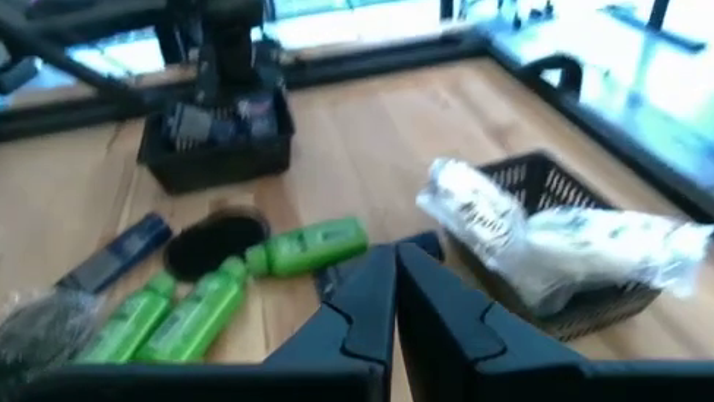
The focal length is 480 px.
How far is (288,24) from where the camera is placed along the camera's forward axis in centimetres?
336.2

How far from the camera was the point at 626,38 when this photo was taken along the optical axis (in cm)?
278.1

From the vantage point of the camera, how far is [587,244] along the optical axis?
0.275 metres

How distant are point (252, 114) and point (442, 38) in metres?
0.363

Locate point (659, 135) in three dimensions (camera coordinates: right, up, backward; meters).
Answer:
(1.263, 0.276, -1.966)

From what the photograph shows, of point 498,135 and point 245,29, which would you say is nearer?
point 498,135

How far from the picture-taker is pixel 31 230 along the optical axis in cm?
46.2

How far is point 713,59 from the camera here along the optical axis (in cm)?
247.0

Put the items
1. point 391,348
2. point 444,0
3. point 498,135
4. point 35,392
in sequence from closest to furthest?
1. point 35,392
2. point 391,348
3. point 498,135
4. point 444,0

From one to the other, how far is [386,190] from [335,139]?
0.117m

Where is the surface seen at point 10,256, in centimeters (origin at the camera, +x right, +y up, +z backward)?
(-31.9, -5.1, -43.4)

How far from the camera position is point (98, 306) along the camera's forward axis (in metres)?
0.366

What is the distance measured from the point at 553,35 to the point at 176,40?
2.607 metres

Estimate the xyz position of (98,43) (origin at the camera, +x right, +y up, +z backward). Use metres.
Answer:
(-0.489, 0.299, -0.877)

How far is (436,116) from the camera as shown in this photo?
1.886 feet

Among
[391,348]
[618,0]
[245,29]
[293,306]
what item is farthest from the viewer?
[618,0]

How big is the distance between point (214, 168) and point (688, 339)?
0.412 meters

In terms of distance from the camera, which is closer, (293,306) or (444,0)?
(293,306)

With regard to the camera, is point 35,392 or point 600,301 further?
point 600,301

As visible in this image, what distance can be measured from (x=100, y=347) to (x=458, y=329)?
321 millimetres

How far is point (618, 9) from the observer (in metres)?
3.109

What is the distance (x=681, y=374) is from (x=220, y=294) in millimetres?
341

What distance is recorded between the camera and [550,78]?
610 millimetres
